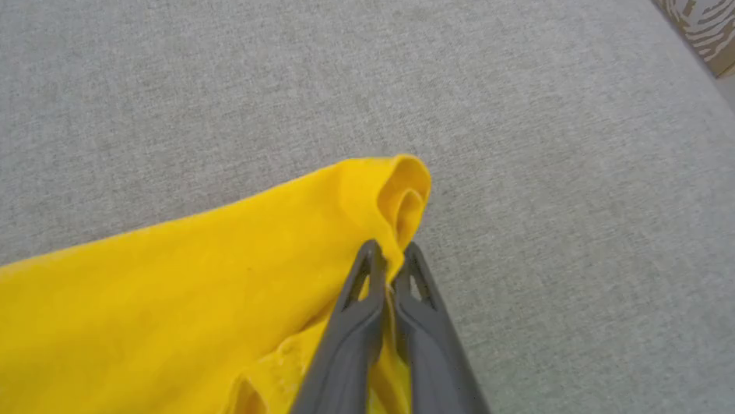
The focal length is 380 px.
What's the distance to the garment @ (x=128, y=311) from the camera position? 0.125 meters.
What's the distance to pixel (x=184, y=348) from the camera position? 0.121 meters.
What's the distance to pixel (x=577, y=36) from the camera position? 0.178 meters.
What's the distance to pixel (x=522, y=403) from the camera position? 0.130 meters.
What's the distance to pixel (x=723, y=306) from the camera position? 0.138 meters.
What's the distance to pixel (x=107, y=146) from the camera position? 0.155 meters.
